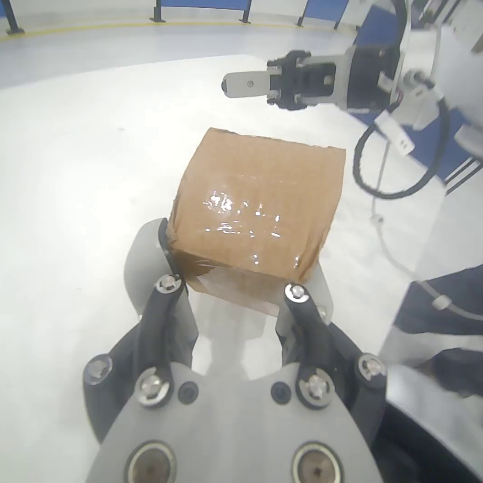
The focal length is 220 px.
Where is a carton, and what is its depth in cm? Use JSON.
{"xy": [258, 201], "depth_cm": 10.5}
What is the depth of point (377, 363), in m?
0.072
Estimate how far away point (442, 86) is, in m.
0.146
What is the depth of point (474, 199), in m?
1.834
